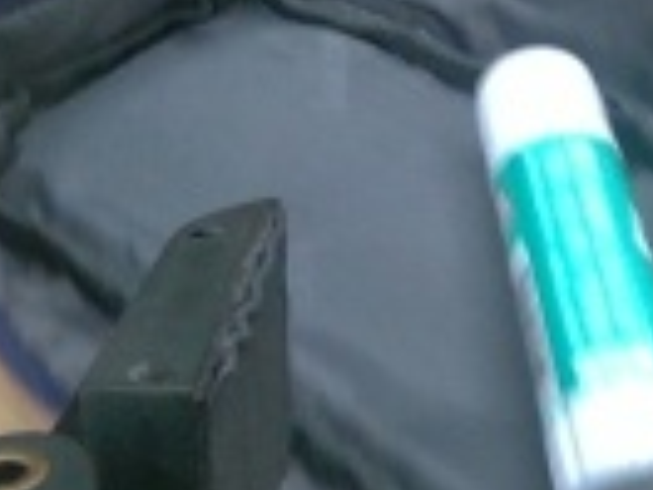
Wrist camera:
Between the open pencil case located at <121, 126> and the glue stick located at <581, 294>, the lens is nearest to the glue stick.
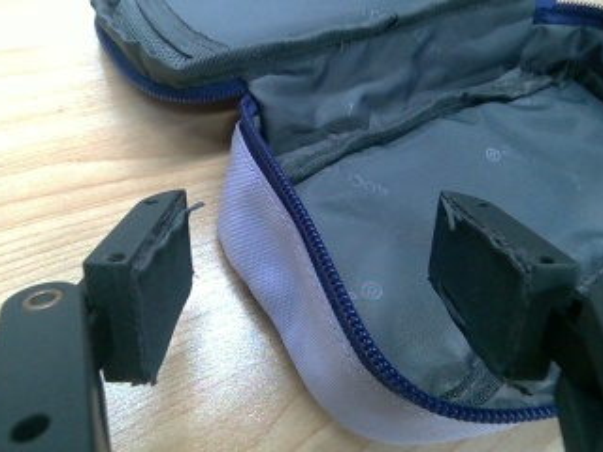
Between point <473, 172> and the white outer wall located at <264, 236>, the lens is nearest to the white outer wall located at <264, 236>.
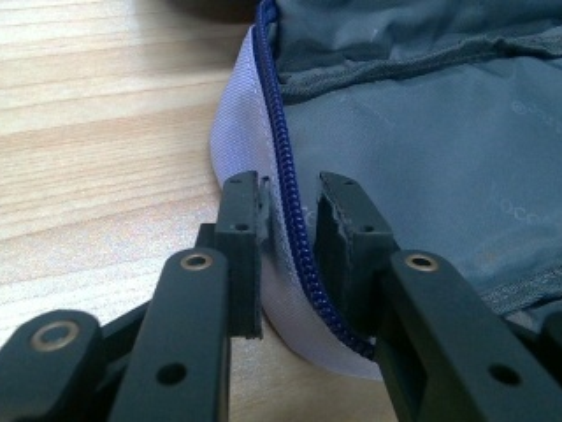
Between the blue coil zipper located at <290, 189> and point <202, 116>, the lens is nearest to the blue coil zipper located at <290, 189>.
